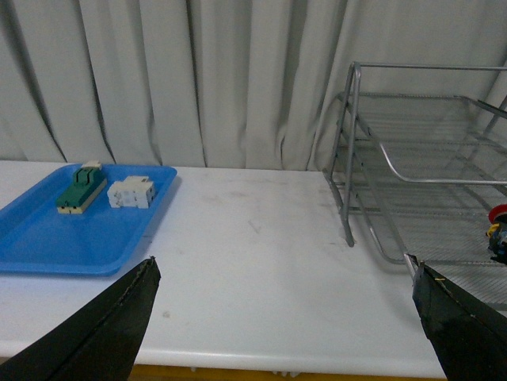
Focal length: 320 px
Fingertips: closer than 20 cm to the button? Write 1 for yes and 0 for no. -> 0
